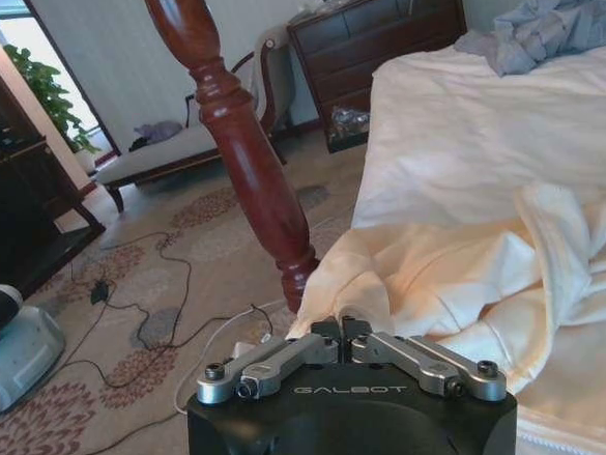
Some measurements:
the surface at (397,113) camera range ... 97.8 centimeters
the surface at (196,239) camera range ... 243.3 centimeters
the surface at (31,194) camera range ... 296.4 centimeters
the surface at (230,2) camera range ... 329.6 centimeters
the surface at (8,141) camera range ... 275.2 centimeters
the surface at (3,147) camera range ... 272.9 centimeters
